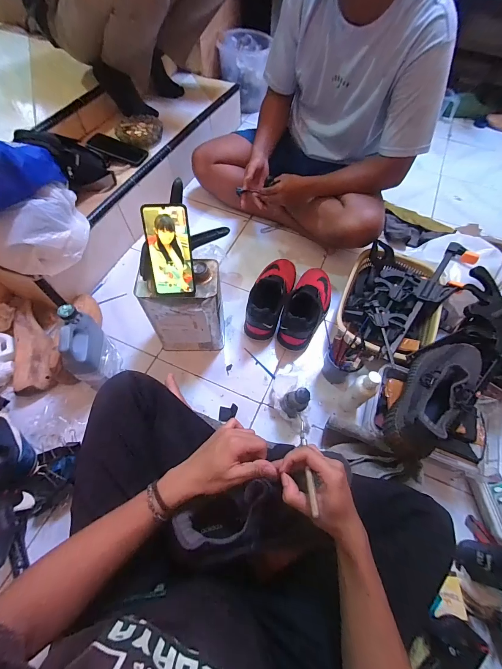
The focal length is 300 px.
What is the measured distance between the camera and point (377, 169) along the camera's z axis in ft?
2.562

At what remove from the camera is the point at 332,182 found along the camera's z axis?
82.2 centimetres

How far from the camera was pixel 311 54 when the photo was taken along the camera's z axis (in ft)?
2.414

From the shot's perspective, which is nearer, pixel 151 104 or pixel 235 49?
pixel 151 104

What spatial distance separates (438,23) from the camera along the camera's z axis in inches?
22.41

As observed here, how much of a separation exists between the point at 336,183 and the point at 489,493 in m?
0.816

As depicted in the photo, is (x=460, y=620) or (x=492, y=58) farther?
(x=492, y=58)

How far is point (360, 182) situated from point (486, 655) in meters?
1.010

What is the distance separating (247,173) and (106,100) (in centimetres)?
63.3

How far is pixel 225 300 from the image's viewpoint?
33.87 inches

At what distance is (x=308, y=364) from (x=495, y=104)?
1.646 meters

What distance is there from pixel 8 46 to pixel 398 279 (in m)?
1.785

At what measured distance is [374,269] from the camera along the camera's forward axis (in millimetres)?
833

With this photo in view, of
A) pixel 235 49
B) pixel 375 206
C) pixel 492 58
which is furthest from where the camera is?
pixel 492 58

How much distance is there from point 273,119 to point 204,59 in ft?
2.247

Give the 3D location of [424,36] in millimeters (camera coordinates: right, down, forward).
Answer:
(346, -594, 586)

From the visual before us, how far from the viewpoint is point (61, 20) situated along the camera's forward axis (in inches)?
33.72

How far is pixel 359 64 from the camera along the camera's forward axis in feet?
2.275

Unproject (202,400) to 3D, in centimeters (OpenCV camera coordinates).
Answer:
(-11.8, 16.1, 72.5)

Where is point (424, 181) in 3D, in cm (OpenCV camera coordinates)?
(67.0, -59.2, 113.4)

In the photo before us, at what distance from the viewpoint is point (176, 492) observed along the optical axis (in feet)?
1.285

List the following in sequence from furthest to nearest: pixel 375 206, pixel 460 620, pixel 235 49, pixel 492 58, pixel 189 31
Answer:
pixel 492 58, pixel 235 49, pixel 189 31, pixel 375 206, pixel 460 620
